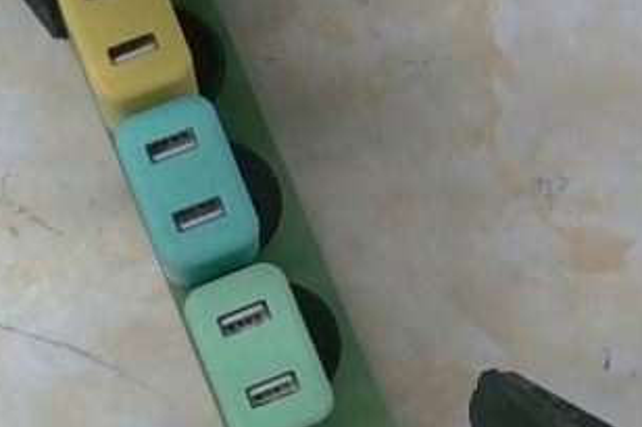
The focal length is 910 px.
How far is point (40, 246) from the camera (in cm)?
29.7
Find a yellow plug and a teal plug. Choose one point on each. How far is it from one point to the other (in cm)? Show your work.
Yellow plug: pixel (115, 5), depth ≈ 22.2 cm
Teal plug: pixel (171, 144), depth ≈ 22.0 cm
Difference in the image plane ≈ 3.7 cm
Depth difference = 22.2 − 22.0 = 0.2 cm
Straight-line distance = √(difference in the image plane² + depth difference²) = √(3.7² + 0.2²) = 3.7 cm
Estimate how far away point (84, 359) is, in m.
0.29
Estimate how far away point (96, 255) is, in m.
0.29
